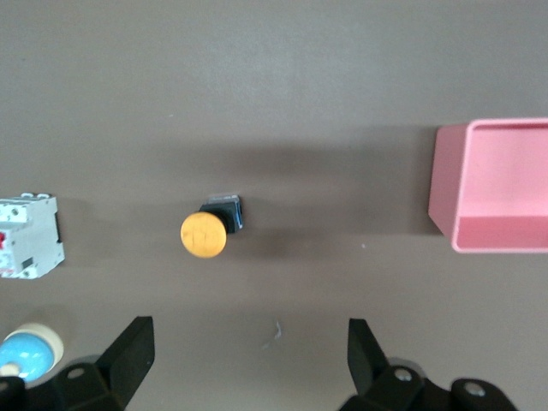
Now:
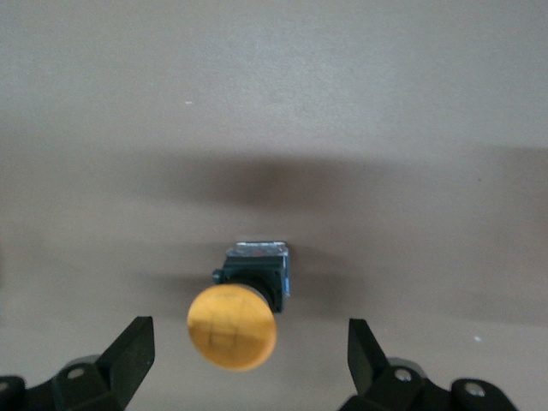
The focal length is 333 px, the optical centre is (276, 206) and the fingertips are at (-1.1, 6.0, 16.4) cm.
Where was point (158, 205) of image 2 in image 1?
[160, 179]
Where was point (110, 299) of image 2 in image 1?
[136, 241]
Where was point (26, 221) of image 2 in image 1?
[77, 196]
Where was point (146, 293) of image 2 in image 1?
[158, 235]
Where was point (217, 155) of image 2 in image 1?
[192, 145]
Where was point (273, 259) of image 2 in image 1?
[229, 203]
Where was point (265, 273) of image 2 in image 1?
[223, 211]
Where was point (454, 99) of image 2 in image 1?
[328, 98]
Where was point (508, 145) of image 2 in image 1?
[363, 124]
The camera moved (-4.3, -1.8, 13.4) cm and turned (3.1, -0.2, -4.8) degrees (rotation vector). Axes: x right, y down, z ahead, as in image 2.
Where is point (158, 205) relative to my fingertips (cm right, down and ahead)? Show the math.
Match in image 1: (160, 179)
Lens distortion: small, but the parallax is too slight for a reliable depth
Depth by eye ≈ 21.0 cm
Right of the camera = (x - centre x) * depth / focal length = (158 - 276) * 21.0 / 333 = -7.4 cm
Down from the camera = (y - centre y) * depth / focal length = (205 - 206) * 21.0 / 333 = -0.1 cm
From the fingertips = (right, down, depth) - fingertips = (-7.4, -0.1, 21.0) - (-1.1, 6.0, 16.4) = (-6.3, -6.1, 4.6) cm
Is that point where the fingertips would close? no
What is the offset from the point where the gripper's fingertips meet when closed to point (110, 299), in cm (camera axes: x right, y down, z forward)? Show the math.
Match in image 1: (136, 241)
Lens distortion: small
With the camera's turn undone = (136, 241) rotated by (-3.1, 0.2, 4.8) degrees = (133, 247)
Disparity in y = 247 - 299 = -52 px
Pixels from centre = 247 - 206 = 41 px
Depth = (focal length * move down - pixels from centre * move ahead) / disparity = (333 * (-1.8) - 41 * 13.4) / (-52) = (-599.4 - 549.4) / (-52) = -1148.8 / (-52) = 22.1 cm
Right of the camera = (x - centre x) * depth / focal length = (110 - 276) * 22.1 / 333 = -11.0 cm
Down from the camera = (y - centre y) * depth / focal length = (299 - 206) * 22.1 / 333 = 6.2 cm
From the fingertips = (right, down, depth) - fingertips = (-11.0, 6.2, 22.1) - (-1.1, 6.0, 16.4) = (-9.9, 0.2, 5.7) cm
Is that point where the fingertips would close? no
